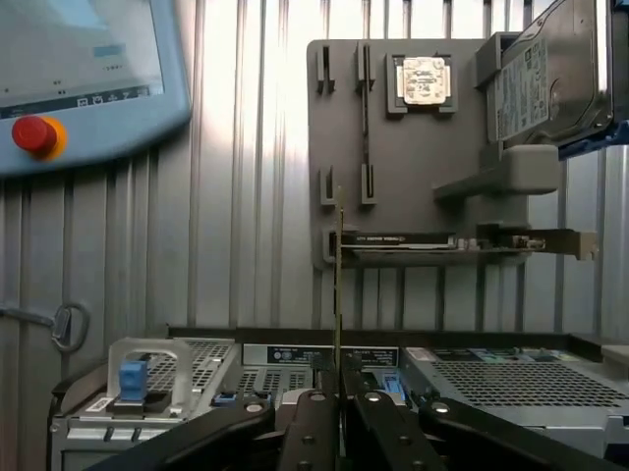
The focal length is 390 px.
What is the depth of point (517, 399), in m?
0.243
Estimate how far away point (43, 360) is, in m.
0.355
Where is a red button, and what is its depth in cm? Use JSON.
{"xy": [33, 134], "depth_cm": 30.3}
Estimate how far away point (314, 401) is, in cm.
10.6
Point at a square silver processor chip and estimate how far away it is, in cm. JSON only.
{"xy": [425, 74], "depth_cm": 35.1}
